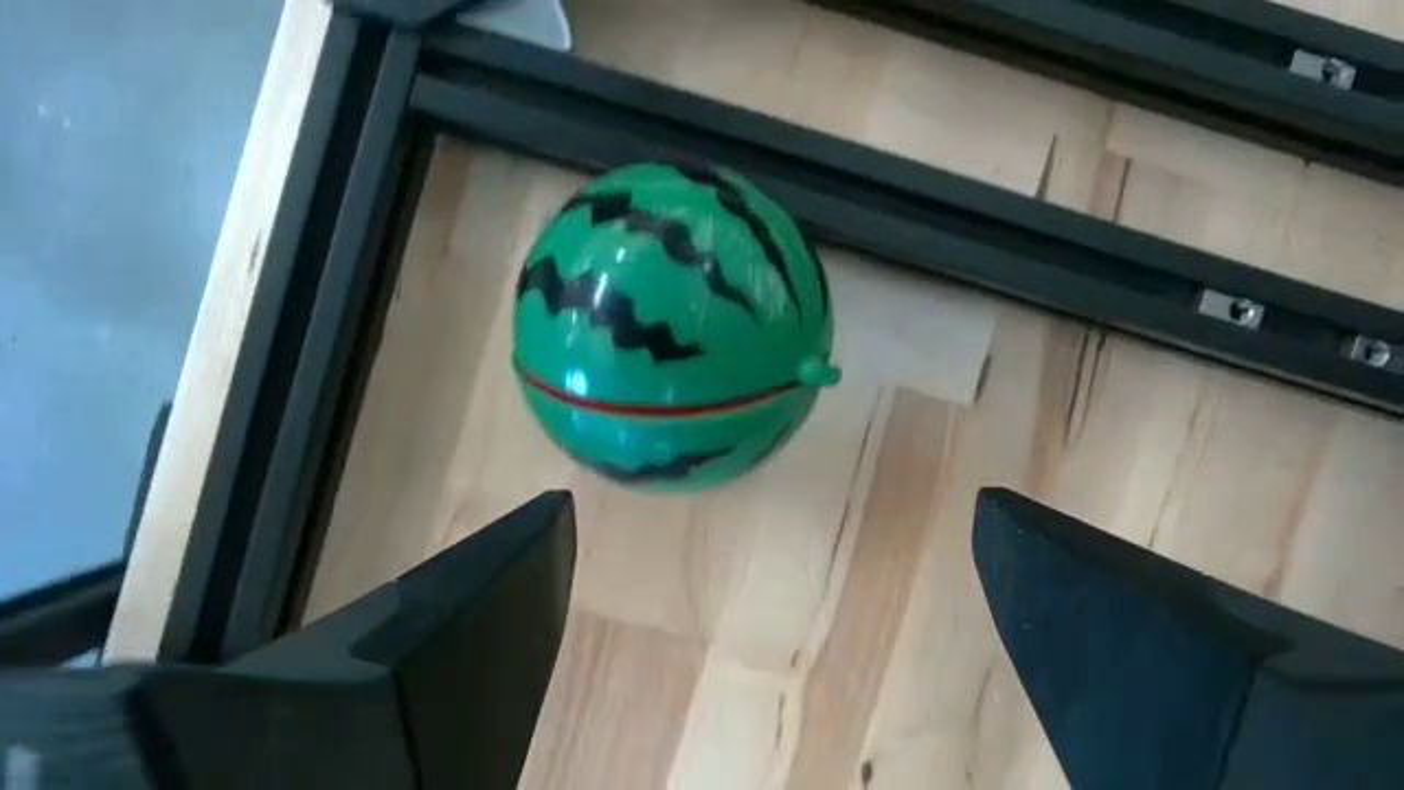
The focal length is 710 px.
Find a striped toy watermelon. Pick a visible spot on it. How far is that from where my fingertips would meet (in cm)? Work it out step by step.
Where the fingertips would meet: at (782, 517), depth ≈ 10.9 cm
Striped toy watermelon: at (650, 415), depth ≈ 11.3 cm
Ahead = object depth - fingertip depth = 11.3 - 10.9 = 0.4 cm
Right of the fingertips ≈ -2.1 cm
Down from the fingertips ≈ -1.5 cm
Straight-line distance = √(ahead² + right² + down²) = √(0.4² + (-2.1)² + (-1.5)²) = 2.6 cm
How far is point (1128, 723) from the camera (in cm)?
7.2
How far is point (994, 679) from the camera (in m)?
0.177
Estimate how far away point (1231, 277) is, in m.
0.156
